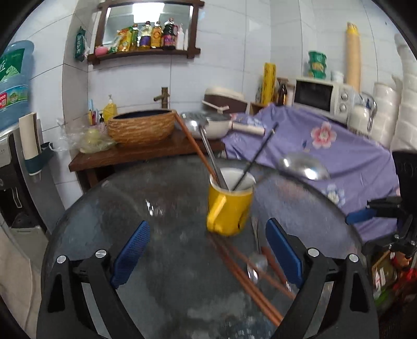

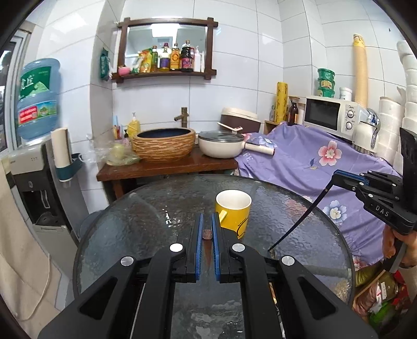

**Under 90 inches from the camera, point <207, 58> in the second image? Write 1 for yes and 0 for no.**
1

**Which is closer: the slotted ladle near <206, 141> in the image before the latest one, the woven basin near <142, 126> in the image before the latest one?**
The slotted ladle is closer to the camera.

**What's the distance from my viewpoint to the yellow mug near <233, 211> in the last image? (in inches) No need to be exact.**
Maybe 13 inches.

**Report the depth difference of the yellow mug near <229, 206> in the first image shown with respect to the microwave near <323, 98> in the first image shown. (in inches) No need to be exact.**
Depth difference is -18 inches.

